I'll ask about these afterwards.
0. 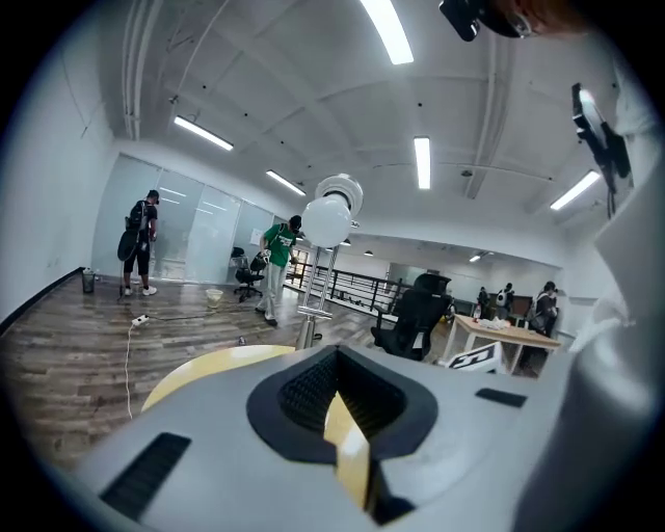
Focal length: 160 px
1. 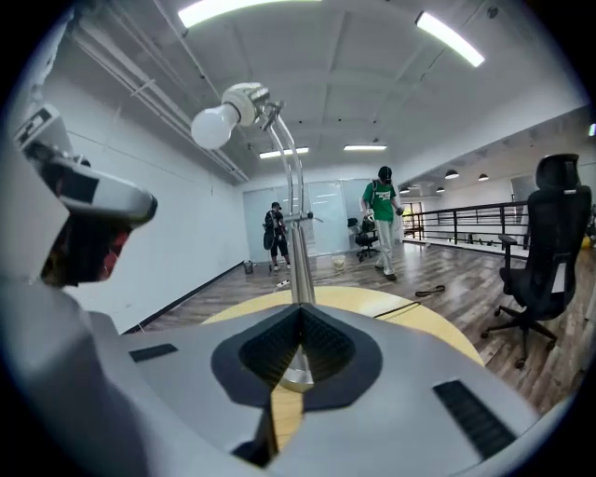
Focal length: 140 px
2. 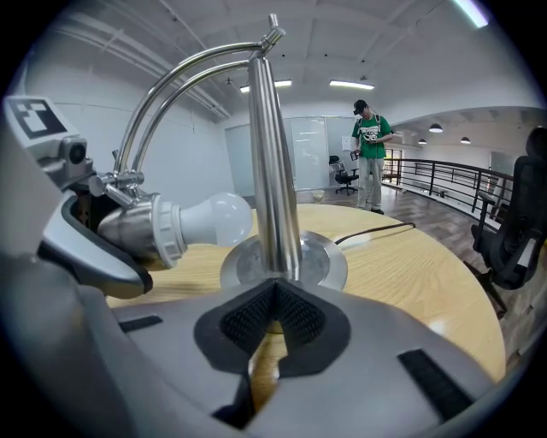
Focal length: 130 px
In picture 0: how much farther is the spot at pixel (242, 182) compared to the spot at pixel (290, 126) 3.6 ft
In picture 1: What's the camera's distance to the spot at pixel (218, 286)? 8.6 ft
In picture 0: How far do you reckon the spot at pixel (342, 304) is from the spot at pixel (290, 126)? 15.4 ft
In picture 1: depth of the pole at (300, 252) 0.6 ft
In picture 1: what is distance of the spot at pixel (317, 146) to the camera 14.1 ft
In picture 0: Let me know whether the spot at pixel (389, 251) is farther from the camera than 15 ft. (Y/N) Y
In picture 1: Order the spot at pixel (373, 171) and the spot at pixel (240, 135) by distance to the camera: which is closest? the spot at pixel (240, 135)
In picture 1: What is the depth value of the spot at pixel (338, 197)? 14.8 ft
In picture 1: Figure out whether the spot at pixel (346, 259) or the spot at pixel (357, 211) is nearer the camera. the spot at pixel (346, 259)
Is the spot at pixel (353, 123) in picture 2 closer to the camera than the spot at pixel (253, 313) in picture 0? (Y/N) N
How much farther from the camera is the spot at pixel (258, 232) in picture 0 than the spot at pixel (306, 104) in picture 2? 3.6 ft
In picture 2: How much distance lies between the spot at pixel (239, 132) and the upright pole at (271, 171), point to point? 15.9 ft
